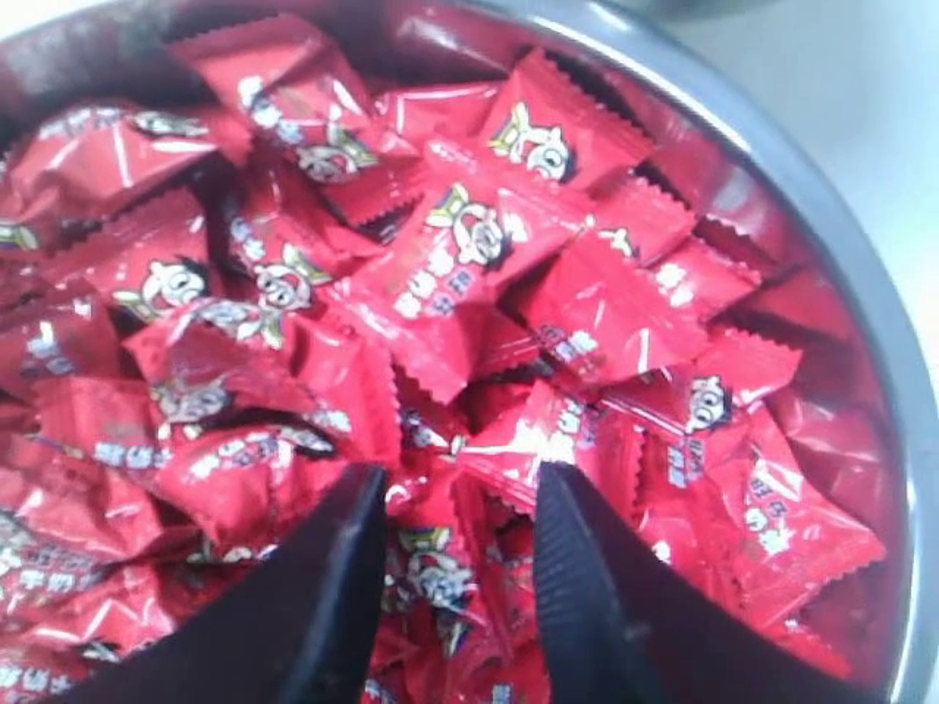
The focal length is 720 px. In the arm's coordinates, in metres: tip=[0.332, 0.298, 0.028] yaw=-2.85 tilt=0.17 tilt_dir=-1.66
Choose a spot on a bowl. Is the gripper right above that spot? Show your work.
Bowl: at (722, 157)
Spot straight below the gripper: (460, 491)
Offset right in the image: about 0.045 m
Offset up in the image: about 0.060 m
Image right, in the arm's axes = (cos(yaw), sin(yaw)) = (cos(-2.85), sin(-2.85)) = (-0.958, -0.287)
Image up, in the arm's axes = (-sin(yaw), cos(yaw)) = (0.287, -0.958)
Move = offset right * image right + offset up * image up = 0.045 * (-0.958, -0.287) + 0.060 * (0.287, -0.958) = (-0.026, -0.070) m
Target = tip + move = (0.332, 0.298) + (-0.026, -0.070) = (0.306, 0.228) m
Length of the move = sqrt((-0.026)^2 + (-0.070)^2) = 0.075 m
Lined up (within 0.02 m)? 0.075 >= 0.02, so no
